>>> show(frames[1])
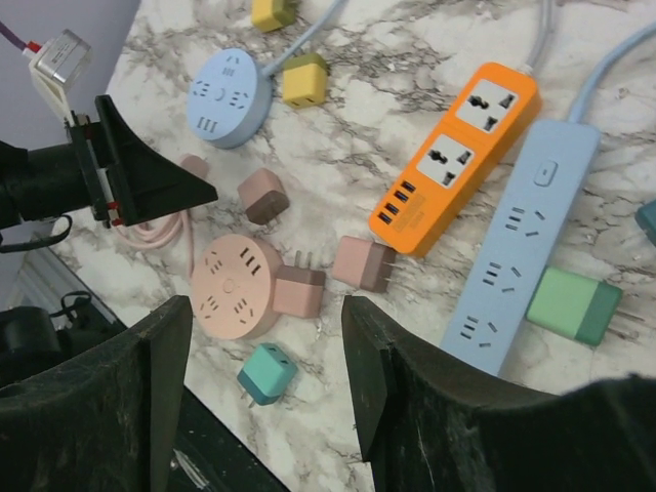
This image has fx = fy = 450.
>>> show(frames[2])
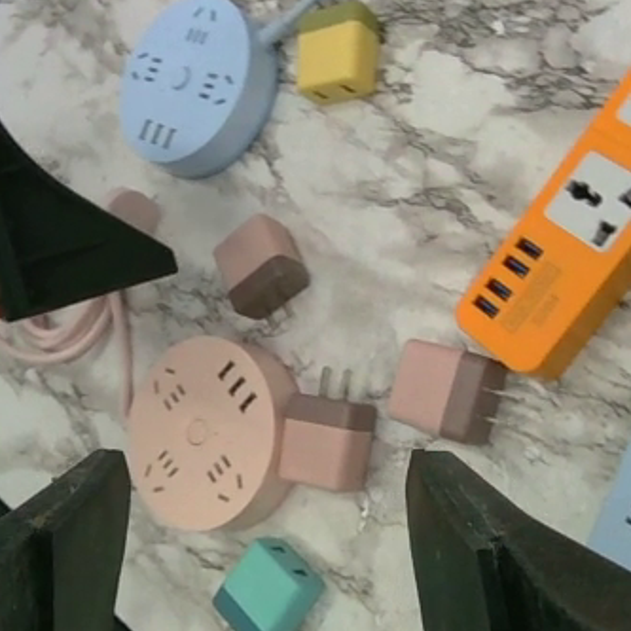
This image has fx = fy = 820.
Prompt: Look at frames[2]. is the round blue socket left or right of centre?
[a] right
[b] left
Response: b

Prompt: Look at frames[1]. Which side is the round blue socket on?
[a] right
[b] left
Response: b

